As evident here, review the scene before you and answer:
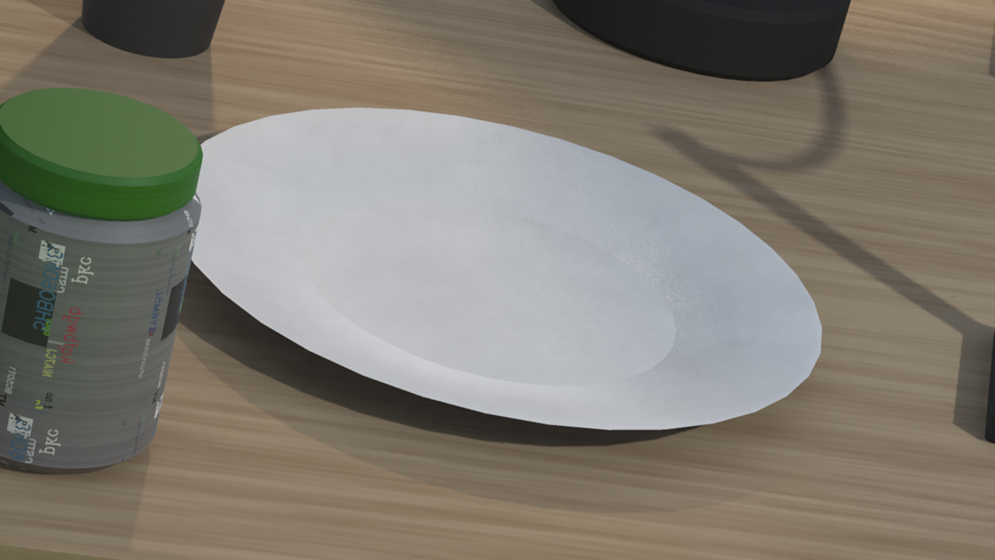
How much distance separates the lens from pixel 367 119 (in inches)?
48.28

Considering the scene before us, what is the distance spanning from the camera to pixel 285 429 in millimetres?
1024

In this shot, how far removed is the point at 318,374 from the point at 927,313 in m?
0.28

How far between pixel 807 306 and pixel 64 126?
0.34 m

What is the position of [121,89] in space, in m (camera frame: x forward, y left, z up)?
(1.239, 0.152, 0.077)

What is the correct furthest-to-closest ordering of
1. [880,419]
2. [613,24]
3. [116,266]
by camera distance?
[613,24] → [880,419] → [116,266]

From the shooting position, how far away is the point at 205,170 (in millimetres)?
1150

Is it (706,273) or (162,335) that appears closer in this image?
(162,335)

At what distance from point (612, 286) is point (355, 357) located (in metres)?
0.15

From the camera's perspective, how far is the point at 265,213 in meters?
1.15

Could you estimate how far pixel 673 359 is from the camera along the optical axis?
112.5 centimetres

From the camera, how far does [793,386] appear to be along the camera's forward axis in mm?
1098

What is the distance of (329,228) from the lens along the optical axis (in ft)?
3.80

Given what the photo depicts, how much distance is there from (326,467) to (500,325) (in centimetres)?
13.3

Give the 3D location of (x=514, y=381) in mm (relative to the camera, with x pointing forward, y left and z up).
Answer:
(1083, -6, -36)

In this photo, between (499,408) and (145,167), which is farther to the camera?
(499,408)

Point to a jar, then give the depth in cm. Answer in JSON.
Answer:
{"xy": [89, 273], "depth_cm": 92.7}

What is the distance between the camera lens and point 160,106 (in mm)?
1233
